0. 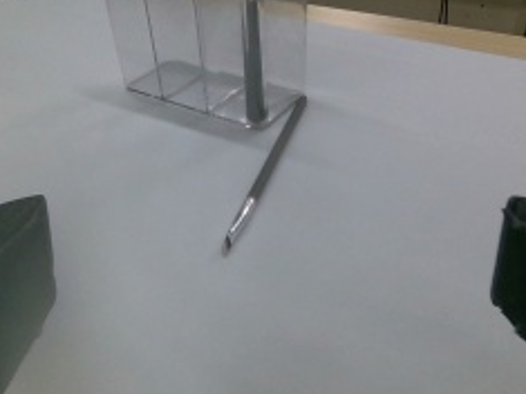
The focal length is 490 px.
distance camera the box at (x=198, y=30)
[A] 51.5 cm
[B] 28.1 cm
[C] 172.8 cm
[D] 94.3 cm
B
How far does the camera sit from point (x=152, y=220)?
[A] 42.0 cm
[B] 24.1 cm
B
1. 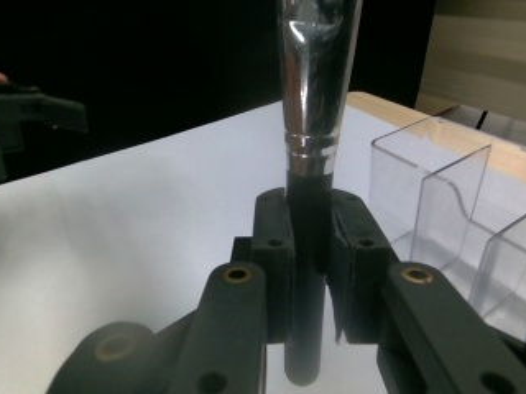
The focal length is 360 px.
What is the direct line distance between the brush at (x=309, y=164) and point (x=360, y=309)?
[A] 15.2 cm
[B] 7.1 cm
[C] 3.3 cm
C
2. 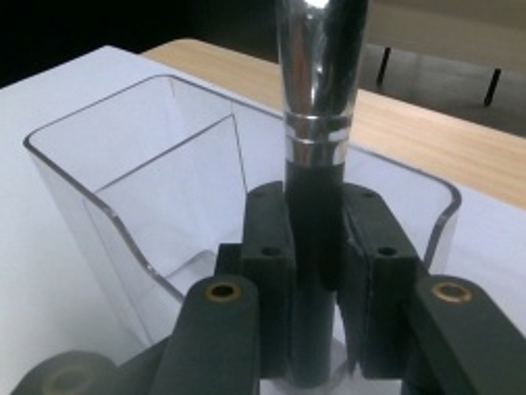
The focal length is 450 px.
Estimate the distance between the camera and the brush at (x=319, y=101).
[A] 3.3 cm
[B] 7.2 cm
B
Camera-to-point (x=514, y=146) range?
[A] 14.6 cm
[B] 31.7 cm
B
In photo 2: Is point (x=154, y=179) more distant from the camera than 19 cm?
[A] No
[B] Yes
A
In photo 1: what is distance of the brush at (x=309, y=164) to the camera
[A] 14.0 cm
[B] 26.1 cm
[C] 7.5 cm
C
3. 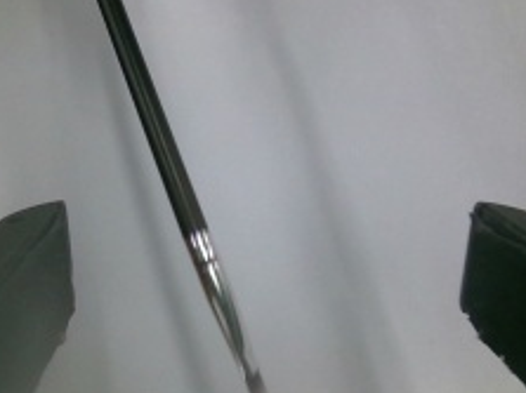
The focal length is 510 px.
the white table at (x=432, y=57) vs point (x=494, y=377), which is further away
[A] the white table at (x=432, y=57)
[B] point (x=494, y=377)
A
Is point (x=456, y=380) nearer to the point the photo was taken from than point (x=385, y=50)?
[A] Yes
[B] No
A
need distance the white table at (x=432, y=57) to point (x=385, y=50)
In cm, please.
1.7 cm
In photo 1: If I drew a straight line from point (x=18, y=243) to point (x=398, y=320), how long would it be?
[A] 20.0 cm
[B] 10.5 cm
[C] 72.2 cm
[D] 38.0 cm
D
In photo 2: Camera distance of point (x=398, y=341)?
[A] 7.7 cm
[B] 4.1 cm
A
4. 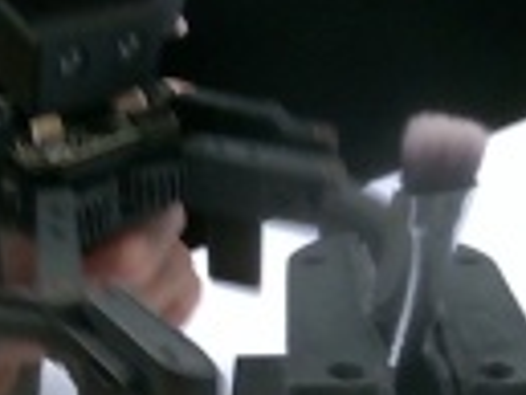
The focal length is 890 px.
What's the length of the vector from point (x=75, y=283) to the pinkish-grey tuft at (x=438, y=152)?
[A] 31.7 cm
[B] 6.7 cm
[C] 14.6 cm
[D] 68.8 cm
C
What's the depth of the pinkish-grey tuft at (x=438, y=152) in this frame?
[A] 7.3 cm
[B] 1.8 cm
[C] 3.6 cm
A
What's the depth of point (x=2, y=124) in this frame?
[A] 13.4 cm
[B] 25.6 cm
B
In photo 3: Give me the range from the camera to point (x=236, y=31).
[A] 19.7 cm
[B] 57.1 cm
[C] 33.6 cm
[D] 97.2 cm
A
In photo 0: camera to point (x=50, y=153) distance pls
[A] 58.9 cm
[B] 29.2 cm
B
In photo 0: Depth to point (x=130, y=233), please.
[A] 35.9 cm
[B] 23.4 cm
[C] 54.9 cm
B
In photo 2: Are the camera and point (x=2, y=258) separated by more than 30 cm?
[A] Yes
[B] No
B
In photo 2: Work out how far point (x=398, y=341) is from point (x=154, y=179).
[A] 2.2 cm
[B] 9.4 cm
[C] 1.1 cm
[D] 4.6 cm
B
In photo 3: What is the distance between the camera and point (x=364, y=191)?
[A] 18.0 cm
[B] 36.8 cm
A
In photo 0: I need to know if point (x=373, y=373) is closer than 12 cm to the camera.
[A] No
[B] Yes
A
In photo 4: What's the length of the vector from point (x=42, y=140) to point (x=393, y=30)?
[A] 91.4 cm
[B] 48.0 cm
A
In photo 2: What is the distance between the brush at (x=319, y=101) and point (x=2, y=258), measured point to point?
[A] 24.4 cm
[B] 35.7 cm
A
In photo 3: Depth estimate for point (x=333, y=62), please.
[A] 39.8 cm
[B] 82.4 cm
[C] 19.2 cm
C
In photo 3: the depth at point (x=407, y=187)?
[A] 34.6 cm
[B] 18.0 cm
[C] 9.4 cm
B
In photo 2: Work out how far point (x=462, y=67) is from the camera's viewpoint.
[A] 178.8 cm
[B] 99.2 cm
A
